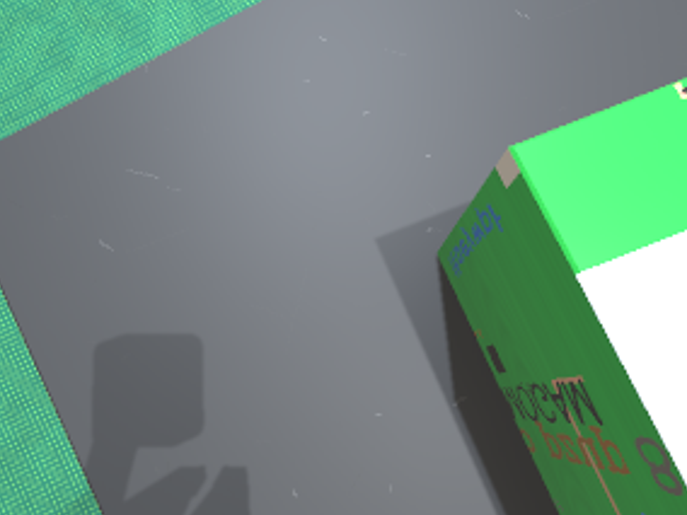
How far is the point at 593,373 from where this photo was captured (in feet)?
0.346

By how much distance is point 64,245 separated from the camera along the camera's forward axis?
17.9 cm

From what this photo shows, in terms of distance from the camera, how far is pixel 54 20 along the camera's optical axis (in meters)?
1.091

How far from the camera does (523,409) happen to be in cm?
14.9

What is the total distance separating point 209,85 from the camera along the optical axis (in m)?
0.205

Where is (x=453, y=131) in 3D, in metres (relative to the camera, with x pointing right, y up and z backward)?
(0.045, 0.049, -0.199)

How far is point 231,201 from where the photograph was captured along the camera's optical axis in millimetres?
187

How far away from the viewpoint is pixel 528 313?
0.126 m

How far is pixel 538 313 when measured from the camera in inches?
4.77

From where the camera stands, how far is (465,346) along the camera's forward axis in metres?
0.169
